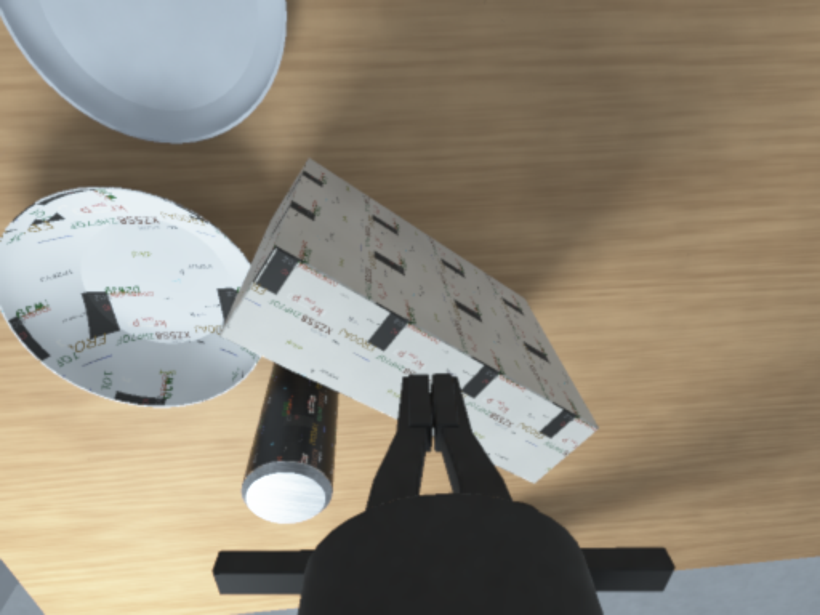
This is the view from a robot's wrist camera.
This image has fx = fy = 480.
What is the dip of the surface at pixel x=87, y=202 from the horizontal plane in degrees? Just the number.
49
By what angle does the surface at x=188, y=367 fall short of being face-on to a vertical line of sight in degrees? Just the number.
44
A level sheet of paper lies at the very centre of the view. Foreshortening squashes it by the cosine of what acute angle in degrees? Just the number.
31
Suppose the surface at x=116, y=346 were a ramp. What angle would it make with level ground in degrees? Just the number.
42
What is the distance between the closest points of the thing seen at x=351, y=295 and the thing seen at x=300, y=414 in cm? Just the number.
6
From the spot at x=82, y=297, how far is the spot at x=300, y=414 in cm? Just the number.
18
